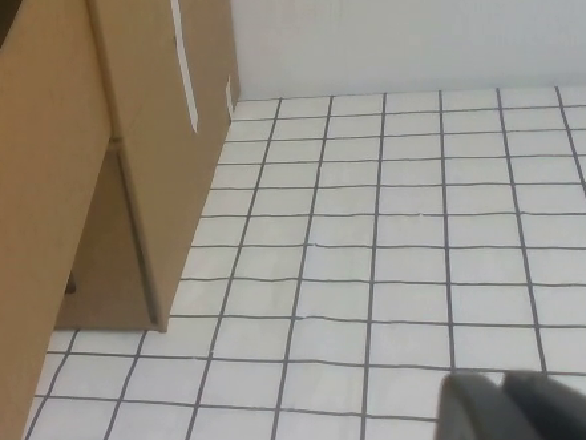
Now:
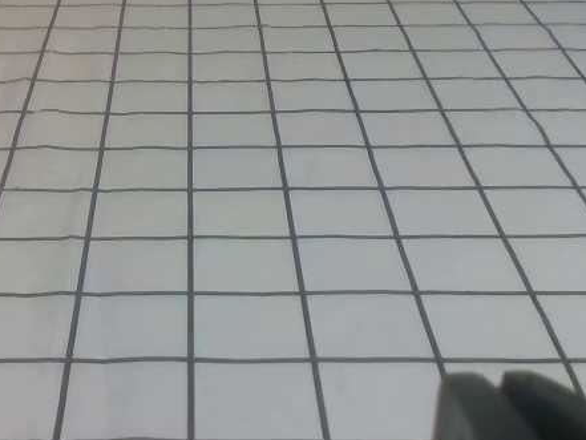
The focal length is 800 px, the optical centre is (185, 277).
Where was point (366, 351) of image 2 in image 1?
out of view
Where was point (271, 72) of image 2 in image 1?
[533, 274]
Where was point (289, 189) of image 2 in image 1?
hidden
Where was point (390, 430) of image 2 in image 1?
out of view
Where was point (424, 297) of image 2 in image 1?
out of view
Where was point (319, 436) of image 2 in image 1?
out of view
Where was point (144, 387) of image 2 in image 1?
out of view
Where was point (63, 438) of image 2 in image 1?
out of view
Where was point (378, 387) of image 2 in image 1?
out of view
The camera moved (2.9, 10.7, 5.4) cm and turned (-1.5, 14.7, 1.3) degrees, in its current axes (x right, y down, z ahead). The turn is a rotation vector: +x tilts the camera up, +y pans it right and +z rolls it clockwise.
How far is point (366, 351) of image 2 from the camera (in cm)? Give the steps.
Same point in image 1: out of view, so can't triangulate
Depth by eye ≈ 31.3 cm
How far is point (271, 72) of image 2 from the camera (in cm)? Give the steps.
Same point in image 1: (533, 274)
Lens distortion: small
Without the rotation = (533, 274) rotated by (1.5, -14.7, -1.3) degrees = (309, 249)
Shift in y = 249 - 72 = 177 px
Pixels from centre = 249 - 277 = -28 px
Depth = (focal length × move down - pixels from centre × move ahead) / shift = (800 × 10.7 - (-28) × 5.4) / 177 = (8560 - (-151.2)) / 177 = 8711.2 / 177 = 49.2 cm
